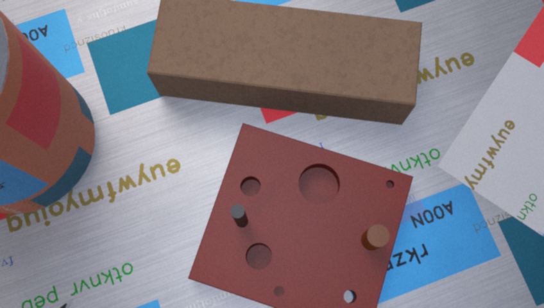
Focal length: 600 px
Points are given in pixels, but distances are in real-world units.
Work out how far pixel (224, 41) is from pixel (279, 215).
3 inches
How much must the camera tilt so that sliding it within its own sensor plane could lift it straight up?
76°
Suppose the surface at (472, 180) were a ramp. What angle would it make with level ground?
0°
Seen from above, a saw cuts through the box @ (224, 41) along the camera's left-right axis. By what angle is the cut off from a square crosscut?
81°
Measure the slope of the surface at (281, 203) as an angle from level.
0°
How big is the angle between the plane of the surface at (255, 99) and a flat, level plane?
90°
